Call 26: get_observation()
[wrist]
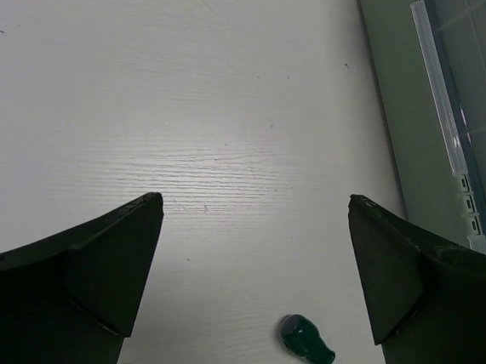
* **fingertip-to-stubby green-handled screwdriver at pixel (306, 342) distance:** 234mm
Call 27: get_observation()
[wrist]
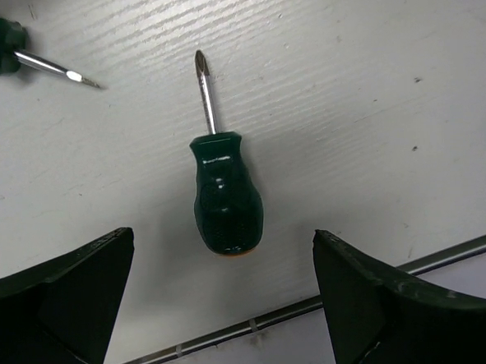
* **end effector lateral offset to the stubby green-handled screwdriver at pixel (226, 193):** right by 2mm
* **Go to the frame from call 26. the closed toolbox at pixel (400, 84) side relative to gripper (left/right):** right
